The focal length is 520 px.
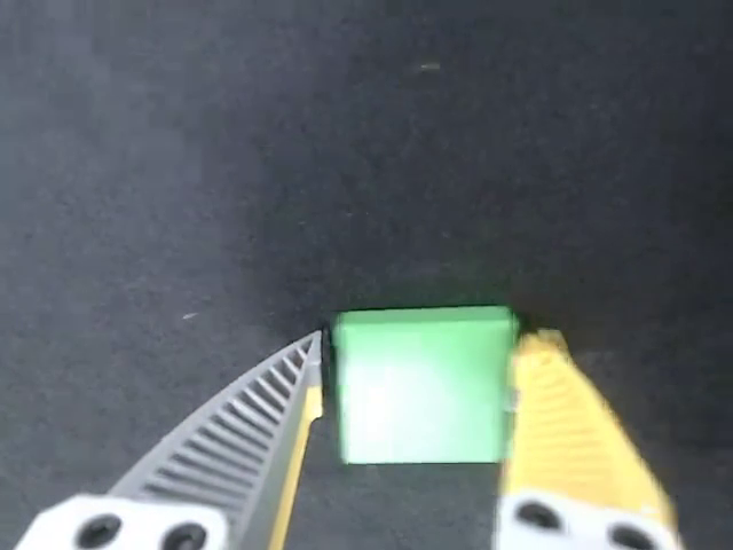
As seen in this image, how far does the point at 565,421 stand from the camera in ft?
0.308

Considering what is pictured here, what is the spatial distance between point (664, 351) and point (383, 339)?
6.2 centimetres

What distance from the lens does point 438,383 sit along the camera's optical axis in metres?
0.119

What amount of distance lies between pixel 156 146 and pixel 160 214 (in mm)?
15

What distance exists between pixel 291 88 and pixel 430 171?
0.031 metres

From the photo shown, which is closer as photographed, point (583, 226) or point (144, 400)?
point (583, 226)

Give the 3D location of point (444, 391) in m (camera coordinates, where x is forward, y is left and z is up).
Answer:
(0.120, -0.021, -0.028)

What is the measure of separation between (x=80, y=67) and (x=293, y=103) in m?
0.041

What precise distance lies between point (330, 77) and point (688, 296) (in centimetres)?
8.5

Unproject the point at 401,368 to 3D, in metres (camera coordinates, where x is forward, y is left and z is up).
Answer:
(0.118, -0.011, -0.023)

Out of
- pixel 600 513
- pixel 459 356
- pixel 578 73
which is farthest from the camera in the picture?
pixel 459 356

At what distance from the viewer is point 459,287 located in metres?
0.113

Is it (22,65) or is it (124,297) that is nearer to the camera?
(22,65)

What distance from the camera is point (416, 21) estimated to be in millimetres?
92

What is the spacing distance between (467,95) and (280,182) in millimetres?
40

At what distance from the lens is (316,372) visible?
115 mm

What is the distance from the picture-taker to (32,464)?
14.4 centimetres

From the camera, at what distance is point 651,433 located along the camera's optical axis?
125 millimetres

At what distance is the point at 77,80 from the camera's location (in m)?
0.100

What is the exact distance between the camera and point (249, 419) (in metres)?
0.095

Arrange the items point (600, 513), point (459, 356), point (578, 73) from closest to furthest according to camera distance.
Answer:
point (600, 513) < point (578, 73) < point (459, 356)

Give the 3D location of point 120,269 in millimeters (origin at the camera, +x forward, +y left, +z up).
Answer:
(117, 52, 0)

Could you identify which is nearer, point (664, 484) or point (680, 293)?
point (680, 293)
